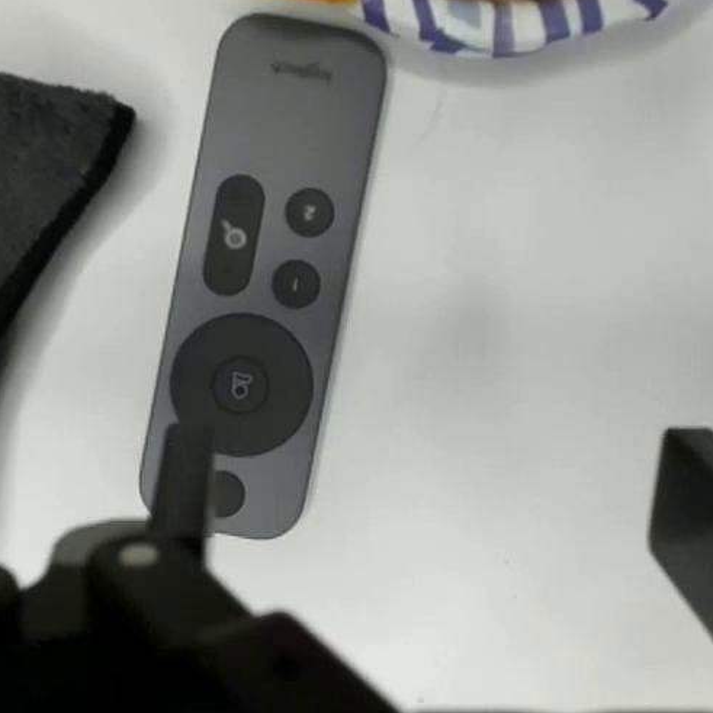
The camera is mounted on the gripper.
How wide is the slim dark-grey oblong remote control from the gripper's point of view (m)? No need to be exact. approx. 0.05 metres
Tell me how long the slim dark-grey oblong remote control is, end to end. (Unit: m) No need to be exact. approx. 0.14 metres
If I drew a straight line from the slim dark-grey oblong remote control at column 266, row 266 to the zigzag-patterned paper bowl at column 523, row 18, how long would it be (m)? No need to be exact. approx. 0.09 metres
